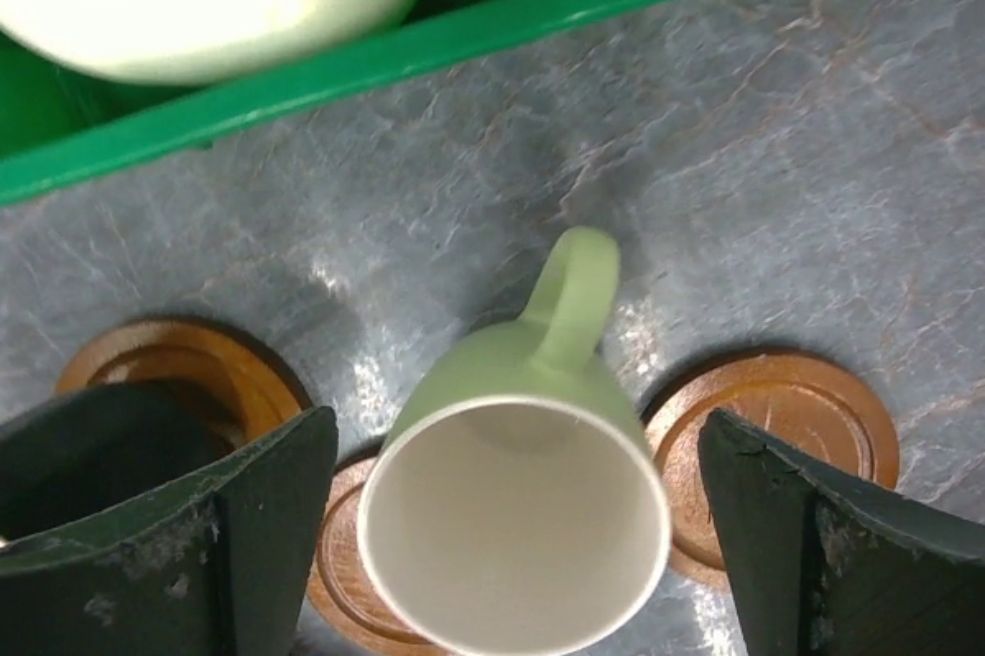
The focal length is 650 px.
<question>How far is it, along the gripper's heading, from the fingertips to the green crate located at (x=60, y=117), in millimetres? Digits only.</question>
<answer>120</answer>
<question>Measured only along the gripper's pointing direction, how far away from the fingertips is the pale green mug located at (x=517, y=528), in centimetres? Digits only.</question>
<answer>1.0</answer>
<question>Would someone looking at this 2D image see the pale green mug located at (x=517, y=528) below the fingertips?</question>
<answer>yes</answer>
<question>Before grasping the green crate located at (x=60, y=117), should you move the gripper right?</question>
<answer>no</answer>
